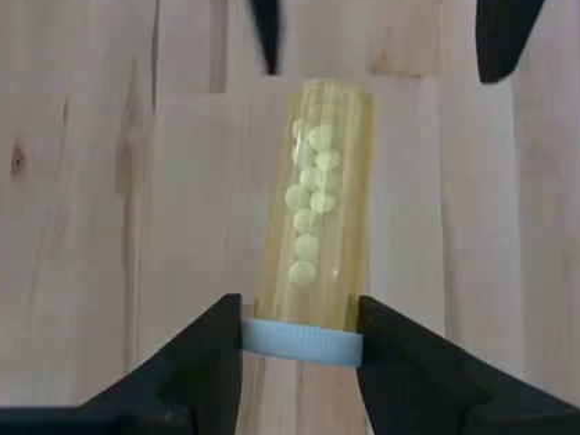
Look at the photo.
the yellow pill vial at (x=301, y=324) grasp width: 2.4 centimetres
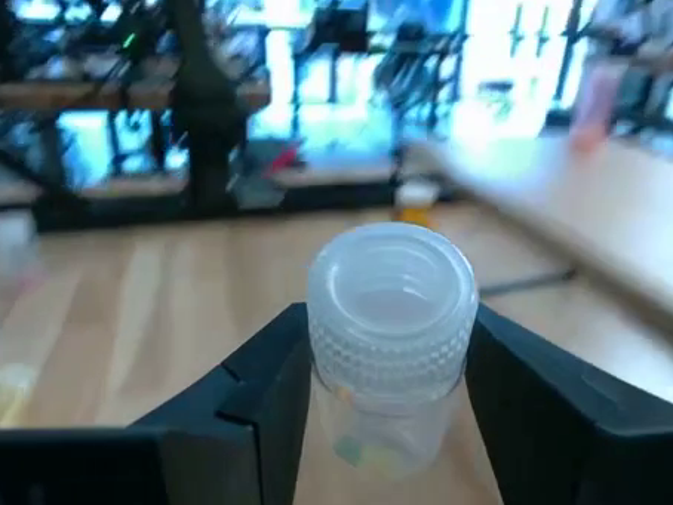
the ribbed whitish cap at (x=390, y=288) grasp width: 3.0 centimetres
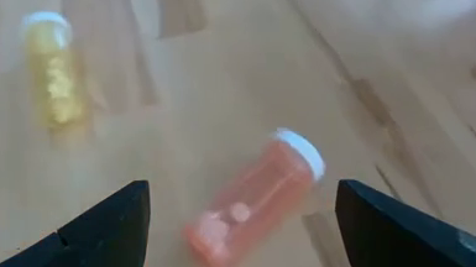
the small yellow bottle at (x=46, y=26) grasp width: 2.3 centimetres
